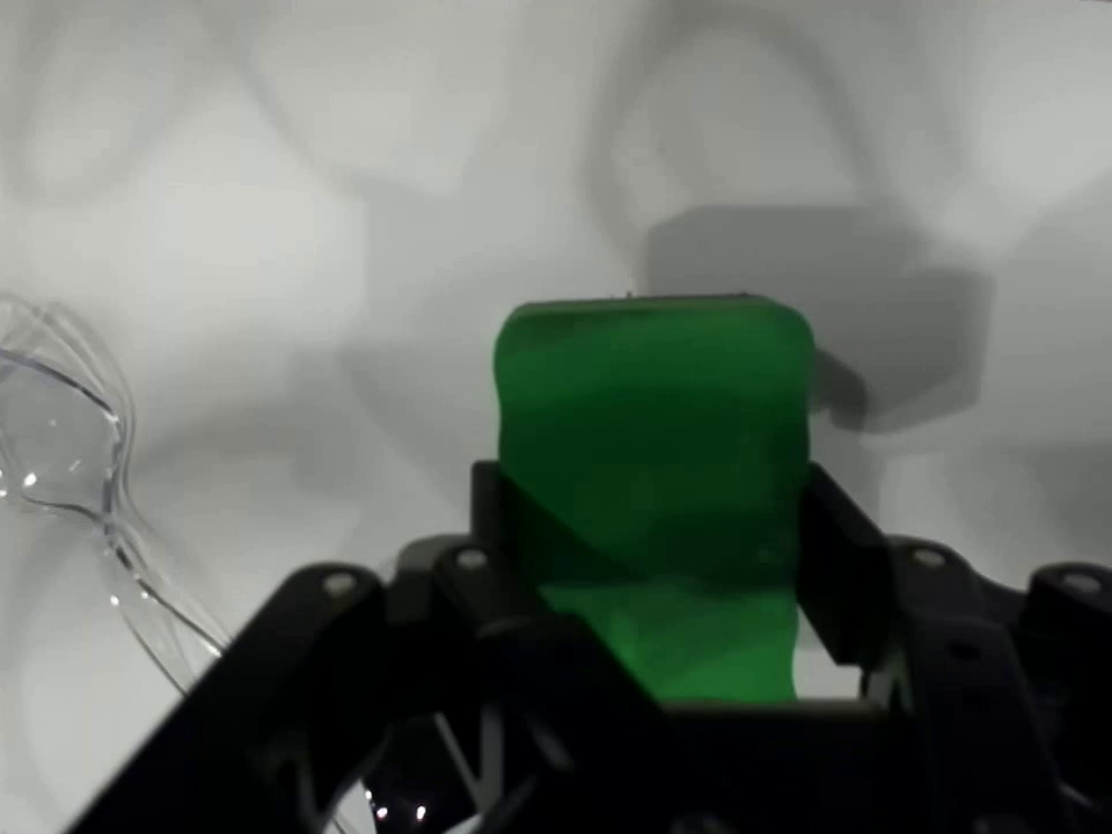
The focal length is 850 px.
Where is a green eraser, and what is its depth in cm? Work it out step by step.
Position in the image: (655, 383)
Endpoints: (520, 492), (798, 500)
Apparent size = √((798 - 520)² + (500 - 492)²) = 278 px
Real size ≈ 4.9 cm
Depth = focal length × real size / apparent size = 850 × 4.9 / 278 = 15.0 cm
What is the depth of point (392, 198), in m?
0.235
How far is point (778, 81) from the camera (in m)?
0.202
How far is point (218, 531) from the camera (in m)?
0.273
